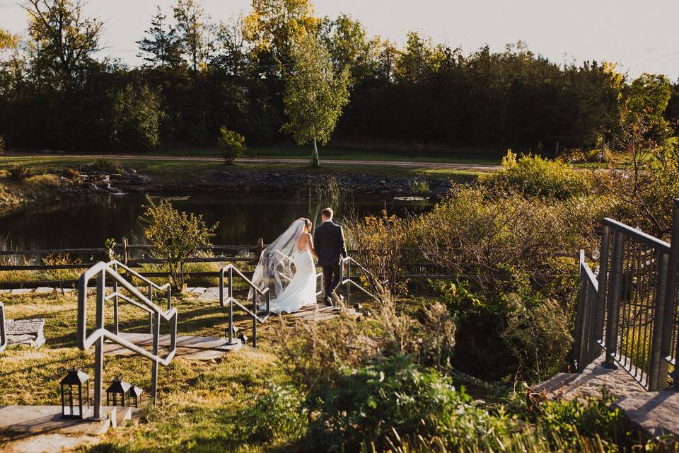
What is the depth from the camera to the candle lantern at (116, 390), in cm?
500.0
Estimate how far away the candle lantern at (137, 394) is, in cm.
525.8
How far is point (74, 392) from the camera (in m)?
4.391
